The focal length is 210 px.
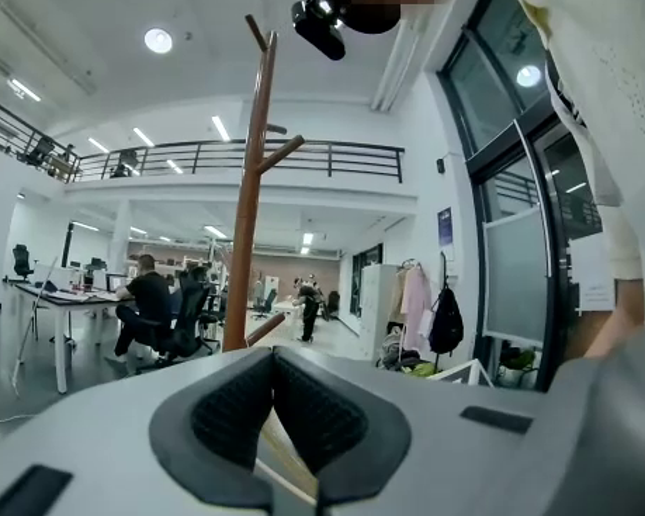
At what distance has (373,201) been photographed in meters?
3.86

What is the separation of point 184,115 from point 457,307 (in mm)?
6134

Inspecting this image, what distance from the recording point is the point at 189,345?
5.570 ft

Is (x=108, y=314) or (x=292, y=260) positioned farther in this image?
(x=292, y=260)

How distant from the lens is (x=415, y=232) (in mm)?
3934

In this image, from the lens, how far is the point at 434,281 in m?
2.72

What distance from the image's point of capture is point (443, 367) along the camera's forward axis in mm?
2468

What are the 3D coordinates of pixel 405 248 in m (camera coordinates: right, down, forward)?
(1.664, -0.185, 4.276)

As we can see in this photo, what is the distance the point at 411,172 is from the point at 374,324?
3.00m

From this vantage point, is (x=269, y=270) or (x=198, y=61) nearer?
(x=198, y=61)

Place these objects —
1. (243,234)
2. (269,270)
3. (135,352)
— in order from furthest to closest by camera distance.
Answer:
1. (269,270)
2. (135,352)
3. (243,234)

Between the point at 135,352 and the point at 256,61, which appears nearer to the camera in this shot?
the point at 135,352

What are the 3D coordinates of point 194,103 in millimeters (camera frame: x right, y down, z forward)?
(-2747, -3579, 3540)

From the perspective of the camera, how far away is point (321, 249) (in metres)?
6.35

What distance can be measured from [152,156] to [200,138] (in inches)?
47.91

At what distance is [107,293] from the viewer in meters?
1.55

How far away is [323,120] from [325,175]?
1.36m

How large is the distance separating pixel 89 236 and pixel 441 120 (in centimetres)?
764.7

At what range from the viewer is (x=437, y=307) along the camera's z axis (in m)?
2.25

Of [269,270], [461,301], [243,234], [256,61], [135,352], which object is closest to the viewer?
[243,234]

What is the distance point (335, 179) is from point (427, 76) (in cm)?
270.1

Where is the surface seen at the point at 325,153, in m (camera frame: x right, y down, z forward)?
(0.117, -2.114, 4.094)

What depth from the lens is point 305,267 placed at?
628.7cm
